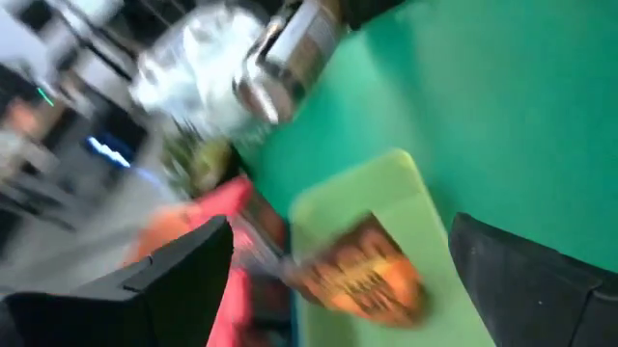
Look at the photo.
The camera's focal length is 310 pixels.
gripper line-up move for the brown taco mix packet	Right 2.2 centimeters / down 8.4 centimeters
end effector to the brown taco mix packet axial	8.1 centimeters
